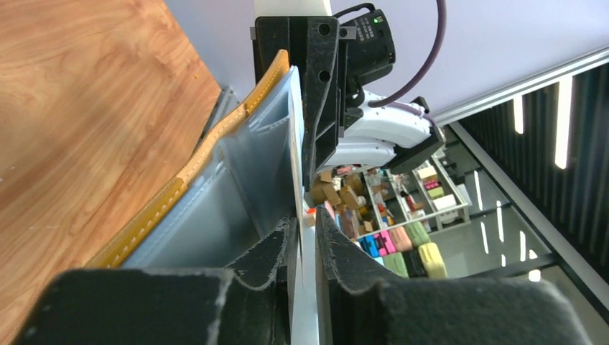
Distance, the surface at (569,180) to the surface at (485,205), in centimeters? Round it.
118 centimetres
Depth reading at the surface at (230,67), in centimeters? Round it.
70 centimetres
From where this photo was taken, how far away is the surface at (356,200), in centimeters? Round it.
452 centimetres
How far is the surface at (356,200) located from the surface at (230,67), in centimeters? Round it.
395 centimetres
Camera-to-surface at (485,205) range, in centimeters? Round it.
442 centimetres
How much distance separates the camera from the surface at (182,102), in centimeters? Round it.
50 centimetres
